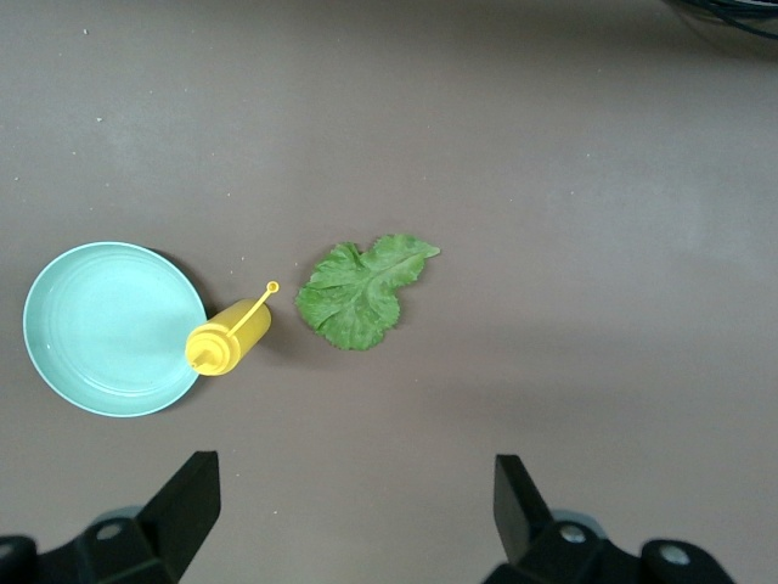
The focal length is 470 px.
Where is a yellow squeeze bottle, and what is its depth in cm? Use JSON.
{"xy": [216, 346], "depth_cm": 39.6}
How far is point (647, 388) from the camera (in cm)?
58.7
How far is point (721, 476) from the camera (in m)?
0.610
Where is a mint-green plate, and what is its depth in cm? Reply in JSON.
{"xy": [112, 313], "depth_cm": 53.1}
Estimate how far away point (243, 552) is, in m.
0.590
